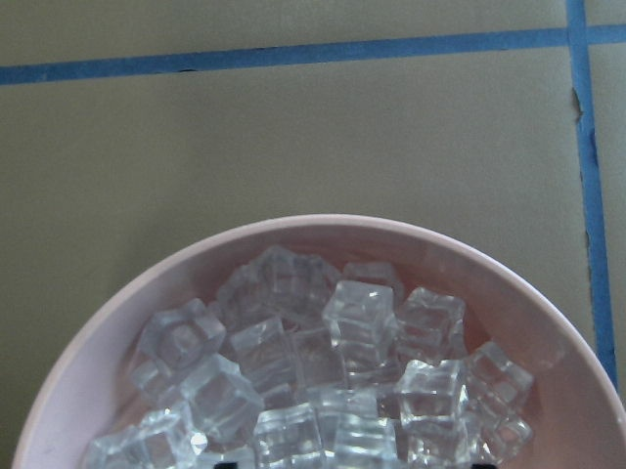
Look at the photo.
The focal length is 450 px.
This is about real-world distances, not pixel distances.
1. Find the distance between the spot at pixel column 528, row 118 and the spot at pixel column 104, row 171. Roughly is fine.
0.23 m
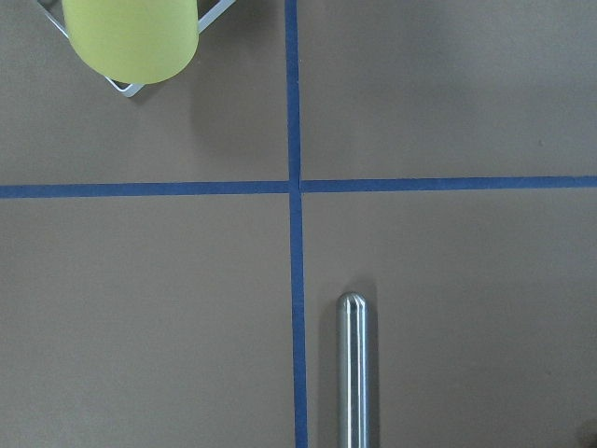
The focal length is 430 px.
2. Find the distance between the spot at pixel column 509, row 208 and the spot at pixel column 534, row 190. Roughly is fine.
0.03 m
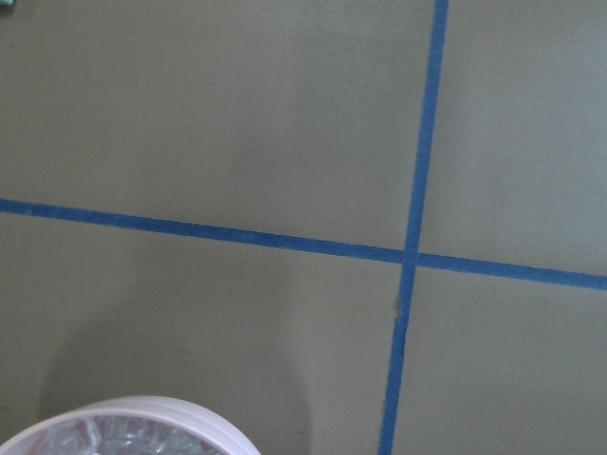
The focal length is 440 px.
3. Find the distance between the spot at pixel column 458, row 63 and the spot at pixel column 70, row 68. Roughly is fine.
0.29 m
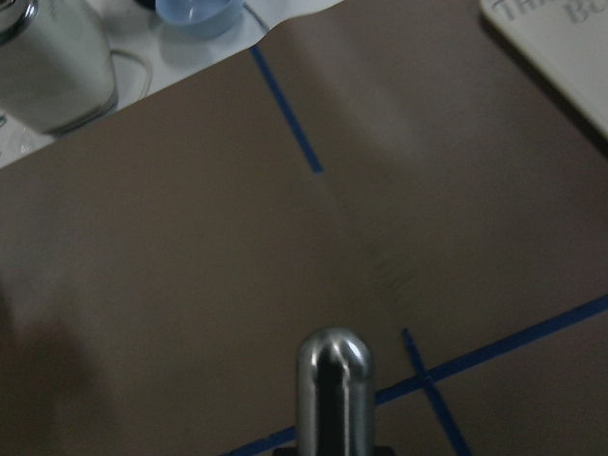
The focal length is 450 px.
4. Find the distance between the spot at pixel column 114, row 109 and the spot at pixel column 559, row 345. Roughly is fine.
0.63 m
